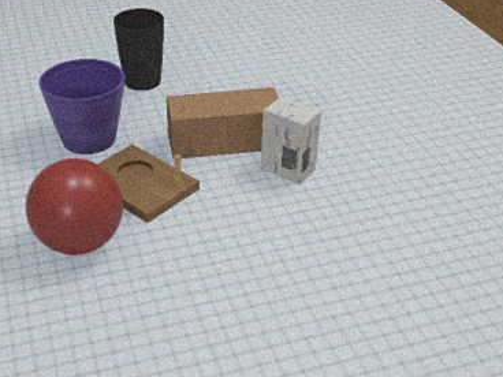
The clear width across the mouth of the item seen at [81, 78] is 2.5 inches.
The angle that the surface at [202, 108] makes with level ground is 0 degrees.
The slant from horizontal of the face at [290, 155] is 90 degrees.
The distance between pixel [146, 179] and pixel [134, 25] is 7.7 inches.
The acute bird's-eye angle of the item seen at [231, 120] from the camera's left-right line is 11 degrees.
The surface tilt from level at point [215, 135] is 90 degrees.
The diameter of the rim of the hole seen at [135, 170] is 1.1 inches.
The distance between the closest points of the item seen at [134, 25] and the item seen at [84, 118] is 2.0 inches.
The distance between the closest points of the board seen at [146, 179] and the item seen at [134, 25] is 4.0 inches.
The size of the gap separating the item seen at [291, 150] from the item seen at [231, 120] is 0.3 inches.
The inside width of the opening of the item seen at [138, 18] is 1.7 inches.
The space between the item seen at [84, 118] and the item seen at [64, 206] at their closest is 2.7 inches.
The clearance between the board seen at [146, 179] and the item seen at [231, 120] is 0.6 inches.
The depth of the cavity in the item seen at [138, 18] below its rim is 2.3 inches.
